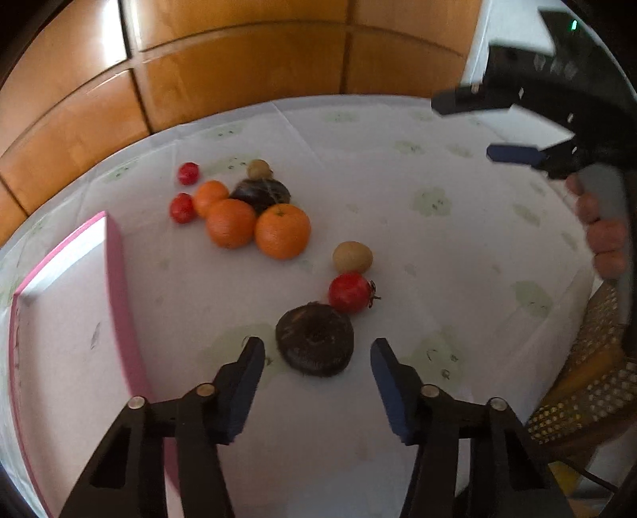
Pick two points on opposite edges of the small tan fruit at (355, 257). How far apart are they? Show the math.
Actual span ≈ 2.9 cm
Edge pixels: (332, 257), (373, 257)
Apparent span = 373 − 332 = 41 px
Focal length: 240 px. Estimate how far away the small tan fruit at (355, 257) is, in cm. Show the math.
Depth = focal length × actual span ÷ apparent span = 240 × 2.9 ÷ 41 = 17.0 cm
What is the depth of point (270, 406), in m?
0.132
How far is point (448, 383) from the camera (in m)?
0.142
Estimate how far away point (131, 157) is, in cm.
26.4
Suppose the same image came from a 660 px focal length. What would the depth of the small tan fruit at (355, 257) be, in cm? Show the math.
Depth = focal length × actual span ÷ apparent span = 660 × 2.9 ÷ 41 = 46.7 cm
